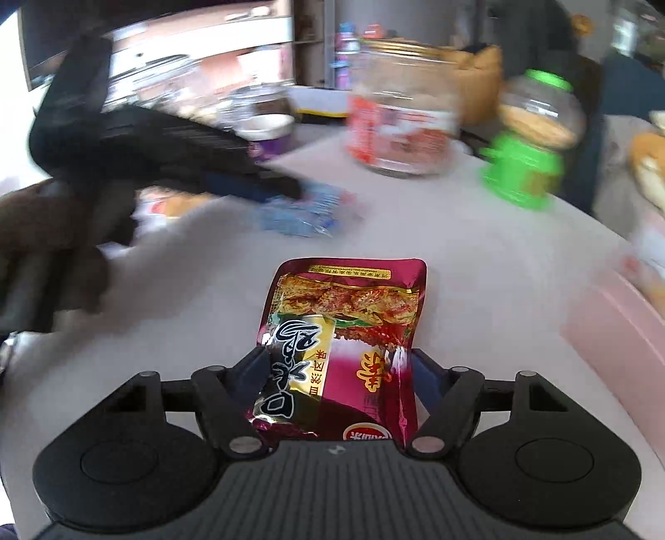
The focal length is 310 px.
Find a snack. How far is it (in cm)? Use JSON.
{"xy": [338, 325], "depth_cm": 13.6}
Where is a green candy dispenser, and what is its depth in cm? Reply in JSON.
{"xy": [541, 115], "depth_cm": 22.1}
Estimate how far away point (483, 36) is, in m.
3.089
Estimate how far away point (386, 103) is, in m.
0.259
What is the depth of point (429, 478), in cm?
4.6
